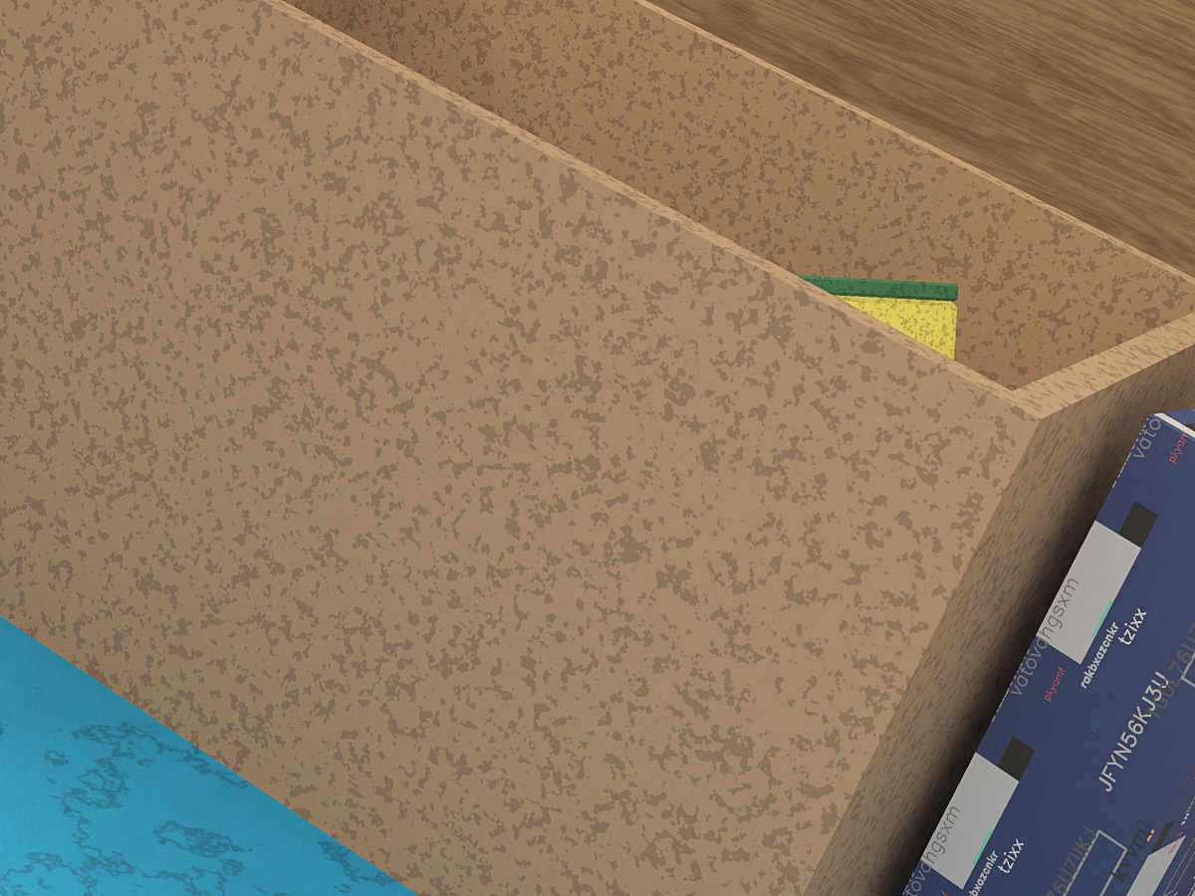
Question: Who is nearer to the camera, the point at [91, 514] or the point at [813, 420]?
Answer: The point at [813, 420].

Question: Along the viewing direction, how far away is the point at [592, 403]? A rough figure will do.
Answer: I'd say 698 millimetres.

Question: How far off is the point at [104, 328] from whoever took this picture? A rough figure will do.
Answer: It's about 766 millimetres away.

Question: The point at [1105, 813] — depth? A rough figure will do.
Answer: Maybe 740 millimetres.

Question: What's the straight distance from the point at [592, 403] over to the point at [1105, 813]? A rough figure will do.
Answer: It comes to 200 millimetres.

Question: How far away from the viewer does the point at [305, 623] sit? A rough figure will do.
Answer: Around 750 millimetres.

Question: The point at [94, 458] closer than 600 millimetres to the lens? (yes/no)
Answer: No

